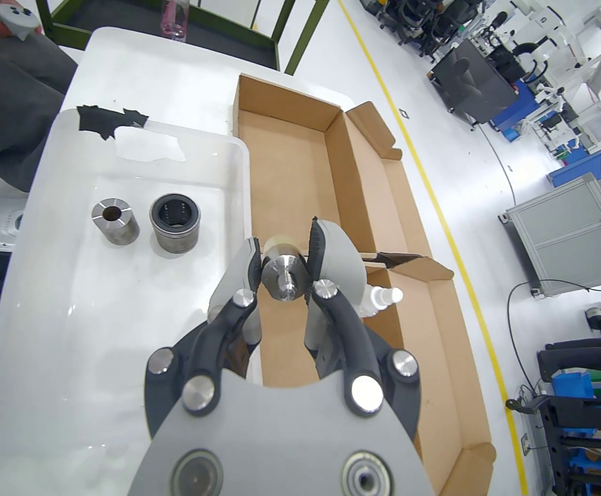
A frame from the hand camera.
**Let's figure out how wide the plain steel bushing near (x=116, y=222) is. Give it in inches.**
About 1.5 in.

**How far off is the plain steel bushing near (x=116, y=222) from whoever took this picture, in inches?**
About 9.4 in from the camera.

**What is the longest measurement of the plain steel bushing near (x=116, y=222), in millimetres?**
About 58 mm, I think.

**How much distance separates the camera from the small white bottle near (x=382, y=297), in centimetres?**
Depth: 24.3 cm.

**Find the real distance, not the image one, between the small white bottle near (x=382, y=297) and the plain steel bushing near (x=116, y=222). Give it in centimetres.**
It's about 30.0 cm.

